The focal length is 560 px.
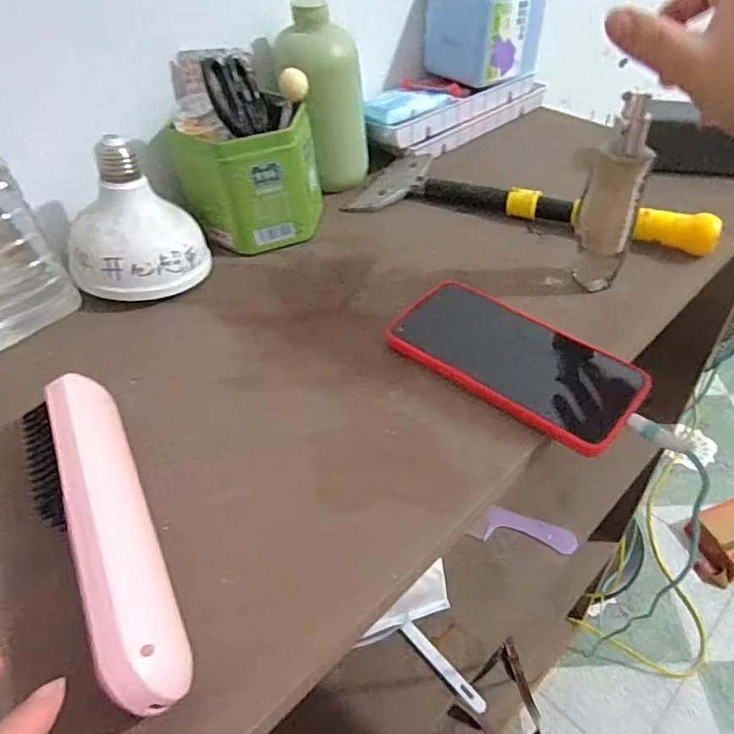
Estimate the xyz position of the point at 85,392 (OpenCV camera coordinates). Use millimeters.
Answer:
(-155, 15, 332)

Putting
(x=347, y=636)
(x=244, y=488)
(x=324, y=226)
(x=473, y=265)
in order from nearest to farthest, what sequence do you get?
(x=347, y=636) < (x=244, y=488) < (x=473, y=265) < (x=324, y=226)

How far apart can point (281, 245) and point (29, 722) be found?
1.194 ft

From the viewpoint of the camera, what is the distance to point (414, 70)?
2.065ft

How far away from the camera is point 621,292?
41.2 cm

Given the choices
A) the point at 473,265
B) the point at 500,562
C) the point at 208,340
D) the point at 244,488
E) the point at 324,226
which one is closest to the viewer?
the point at 244,488

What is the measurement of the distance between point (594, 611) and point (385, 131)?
48.31 inches

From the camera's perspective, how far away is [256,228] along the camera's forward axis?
464 millimetres

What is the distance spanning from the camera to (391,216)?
0.505 meters

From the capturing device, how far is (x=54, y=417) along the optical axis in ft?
1.014

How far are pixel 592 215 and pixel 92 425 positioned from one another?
1.109ft

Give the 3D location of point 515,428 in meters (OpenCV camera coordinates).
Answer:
(0.090, 0.037, 0.327)

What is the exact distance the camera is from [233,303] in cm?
43.5

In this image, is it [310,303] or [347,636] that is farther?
[310,303]

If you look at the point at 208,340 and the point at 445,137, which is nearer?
the point at 208,340

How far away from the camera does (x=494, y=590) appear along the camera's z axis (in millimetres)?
614

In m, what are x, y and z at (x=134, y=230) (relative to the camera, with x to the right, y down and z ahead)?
(-0.159, -0.094, 0.418)

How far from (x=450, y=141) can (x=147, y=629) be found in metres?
0.527

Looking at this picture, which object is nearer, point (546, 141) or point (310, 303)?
point (310, 303)

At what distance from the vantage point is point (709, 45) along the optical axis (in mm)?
255

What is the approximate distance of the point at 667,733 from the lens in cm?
116.1

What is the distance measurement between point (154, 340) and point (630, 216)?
0.342m

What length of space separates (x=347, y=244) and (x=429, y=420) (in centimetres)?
20.3
